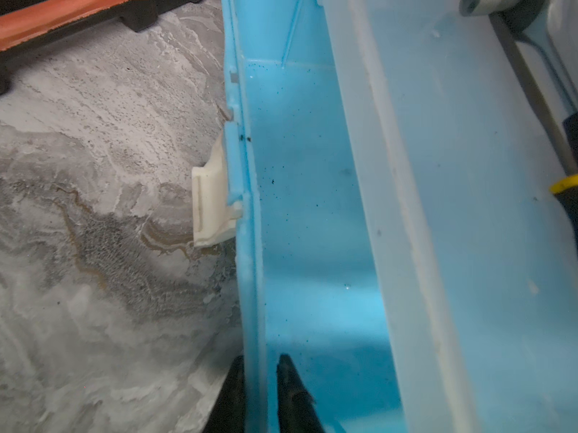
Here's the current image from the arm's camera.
Q1. Ranking the spot at x=101, y=383 and the spot at x=86, y=90 by distance from the camera, which comes out farther?
A1. the spot at x=86, y=90

Q2. At what distance from the camera does the spot at x=298, y=202 appear? Round it.
A2. 7 inches

Q3. So how far away from us is the spot at x=186, y=154 in this picture? Round it.
A3. 7 inches

